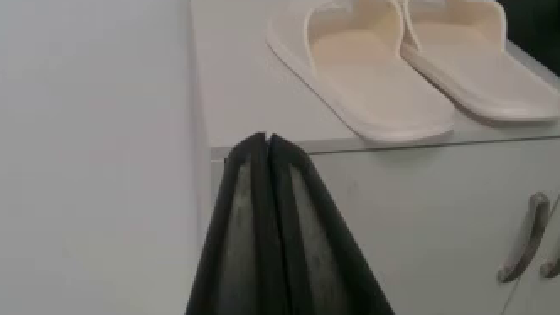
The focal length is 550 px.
Input: Along the viewing direction, how far away is the spot at column 459, row 194?
A. 66.1 centimetres
B. 36.5 centimetres
C. 119.4 centimetres
Output: B
Input: which is nearer, the spot at column 488, row 49 or the spot at column 113, row 214
A. the spot at column 488, row 49
B. the spot at column 113, row 214
Output: A
Input: From the viewpoint of this shot, is the spot at column 240, row 32 under 28 centimetres away?
A. No
B. Yes
Output: A
Input: Tell me the distance from the viewpoint to the spot at column 317, row 21.
A. 36.7 centimetres
B. 80.5 centimetres
Output: A
Input: Camera distance of the spot at column 395, row 280?
A. 20.9 centimetres
B. 40.5 centimetres
Output: B
Input: What's the distance between the spot at column 459, row 261 and the spot at column 395, row 280?
A. 7.3 centimetres
B. 4.7 centimetres
C. 3.1 centimetres
Output: B
Input: what depth is the spot at column 459, row 261 at
A. 40.7 centimetres
B. 20.1 centimetres
C. 82.6 centimetres
D. 167.7 centimetres
Output: A
